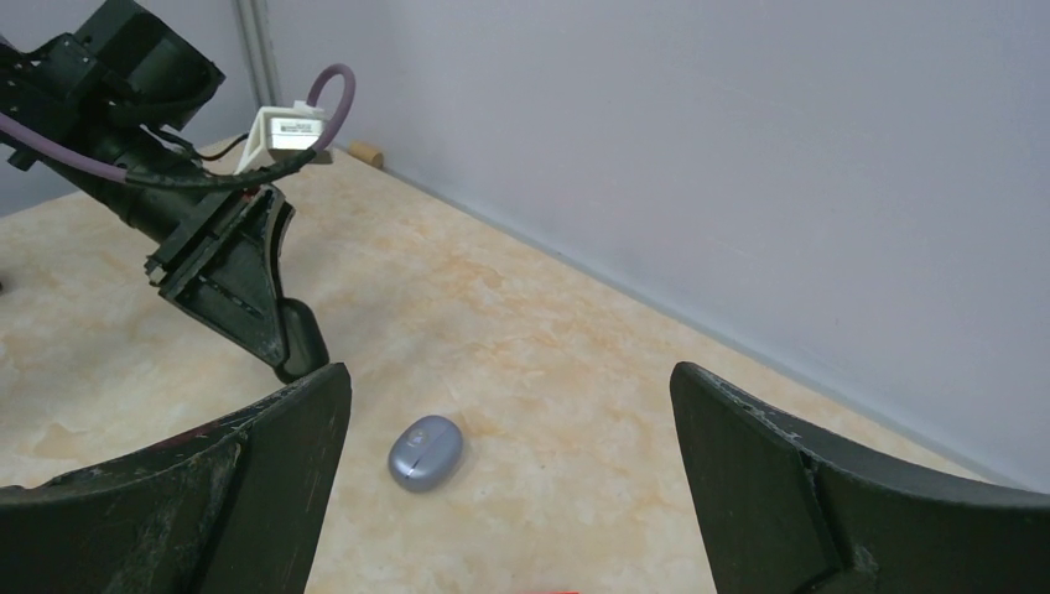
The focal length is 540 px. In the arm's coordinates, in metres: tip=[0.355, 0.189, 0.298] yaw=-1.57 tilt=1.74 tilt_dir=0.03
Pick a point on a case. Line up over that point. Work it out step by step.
Case: at (425, 452)
Going straight down, the gripper lands: below the image
Offset right in the image ≈ -0.038 m
Offset up in the image ≈ 0.138 m
Image right, in the arm's axes = (cos(yaw), sin(yaw)) = (cos(-1.57), sin(-1.57)) = (0.001, -1.000)
Image up, in the arm's axes = (-sin(yaw), cos(yaw)) = (1.000, 0.001)
Move = offset right × image right + offset up × image up = -0.038 × (0.001, -1.000) + 0.138 × (1.000, 0.001) = (0.138, 0.038) m
Goal = tip + move = (0.355, 0.189) + (0.138, 0.038) = (0.493, 0.227) m
Distance to move = √(0.138² + 0.038²) = 0.143 m
Lined up before moving (within 0.02 m)? 0.143 ≥ 0.02, so no
